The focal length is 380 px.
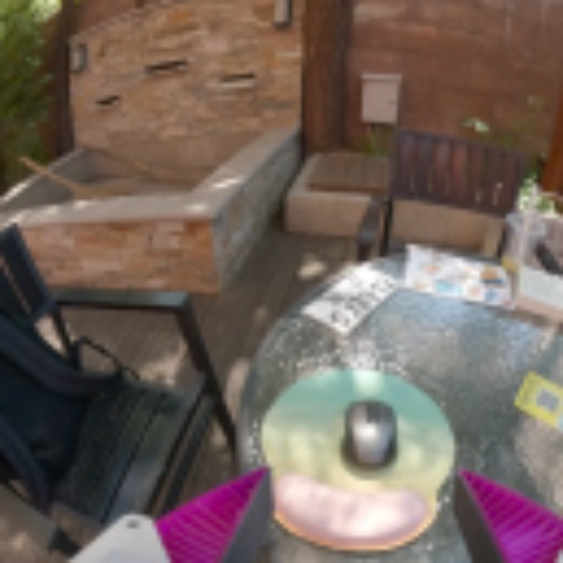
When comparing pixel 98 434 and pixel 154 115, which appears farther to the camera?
pixel 154 115

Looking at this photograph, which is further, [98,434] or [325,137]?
[325,137]

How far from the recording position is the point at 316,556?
29.8 cm

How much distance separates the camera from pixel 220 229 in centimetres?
180.9

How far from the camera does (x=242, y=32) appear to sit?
8.989ft

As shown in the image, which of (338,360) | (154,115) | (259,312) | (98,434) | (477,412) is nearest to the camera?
(477,412)

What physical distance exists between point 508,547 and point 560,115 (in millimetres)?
2552

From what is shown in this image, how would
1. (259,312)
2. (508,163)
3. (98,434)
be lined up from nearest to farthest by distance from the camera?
(98,434)
(508,163)
(259,312)

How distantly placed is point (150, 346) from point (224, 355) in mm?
354

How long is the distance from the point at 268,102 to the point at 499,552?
342.8 centimetres

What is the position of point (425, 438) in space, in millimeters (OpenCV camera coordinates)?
(165, 183, 397)

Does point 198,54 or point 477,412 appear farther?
point 198,54

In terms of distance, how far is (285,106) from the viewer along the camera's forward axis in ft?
10.07

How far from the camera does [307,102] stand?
2966 mm

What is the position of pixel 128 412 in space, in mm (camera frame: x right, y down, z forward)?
(-379, 291, 824)

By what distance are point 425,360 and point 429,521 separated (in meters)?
0.24

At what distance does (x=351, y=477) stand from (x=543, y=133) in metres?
3.72

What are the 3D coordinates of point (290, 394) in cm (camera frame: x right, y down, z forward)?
(0.8, 14.3, 47.1)

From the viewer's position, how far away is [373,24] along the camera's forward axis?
2.69m

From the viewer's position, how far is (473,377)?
1.542ft

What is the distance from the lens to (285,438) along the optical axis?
415 mm

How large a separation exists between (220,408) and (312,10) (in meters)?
2.94

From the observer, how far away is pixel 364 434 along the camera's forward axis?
36.9 cm
